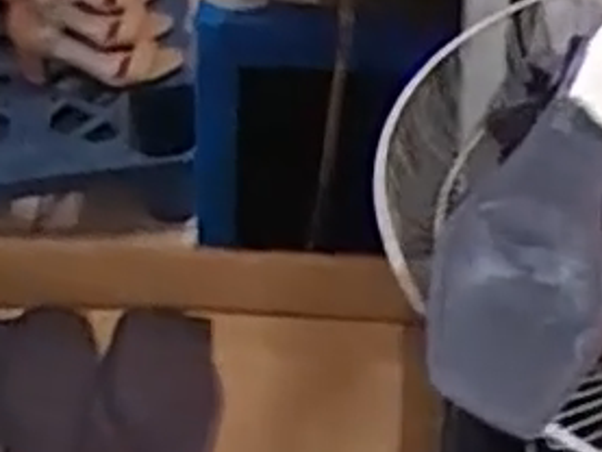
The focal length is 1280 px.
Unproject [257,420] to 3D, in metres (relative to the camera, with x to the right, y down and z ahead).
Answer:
(-0.033, 0.149, 0.981)

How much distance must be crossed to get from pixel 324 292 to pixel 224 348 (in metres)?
0.095

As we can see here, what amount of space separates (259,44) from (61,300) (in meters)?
0.296

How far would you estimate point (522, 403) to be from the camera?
21.06 inches

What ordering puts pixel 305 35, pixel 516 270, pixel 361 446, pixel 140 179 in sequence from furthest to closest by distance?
pixel 140 179, pixel 305 35, pixel 361 446, pixel 516 270

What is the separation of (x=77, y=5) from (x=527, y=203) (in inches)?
65.83

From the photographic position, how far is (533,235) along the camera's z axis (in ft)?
1.948

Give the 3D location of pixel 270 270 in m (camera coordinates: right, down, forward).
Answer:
(-0.023, 0.034, 0.980)

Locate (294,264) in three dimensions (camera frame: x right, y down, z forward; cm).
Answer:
(-0.5, 2.9, 97.2)

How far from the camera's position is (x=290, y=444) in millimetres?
973

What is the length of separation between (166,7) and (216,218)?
0.929 m

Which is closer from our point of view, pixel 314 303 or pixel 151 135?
pixel 314 303

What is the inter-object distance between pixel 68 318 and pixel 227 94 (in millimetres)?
317

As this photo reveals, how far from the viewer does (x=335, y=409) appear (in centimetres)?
96.8

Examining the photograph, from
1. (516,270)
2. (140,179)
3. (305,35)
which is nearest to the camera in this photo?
(516,270)

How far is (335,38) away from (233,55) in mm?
140

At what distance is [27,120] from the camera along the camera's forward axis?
6.761 ft

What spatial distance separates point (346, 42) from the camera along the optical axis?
1.061 m

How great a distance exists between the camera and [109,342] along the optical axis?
38.68 inches

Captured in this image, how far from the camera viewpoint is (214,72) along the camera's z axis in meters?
1.214

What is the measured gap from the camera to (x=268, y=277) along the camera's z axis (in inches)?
38.69

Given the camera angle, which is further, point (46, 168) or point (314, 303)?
point (46, 168)

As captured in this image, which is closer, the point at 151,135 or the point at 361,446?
the point at 361,446
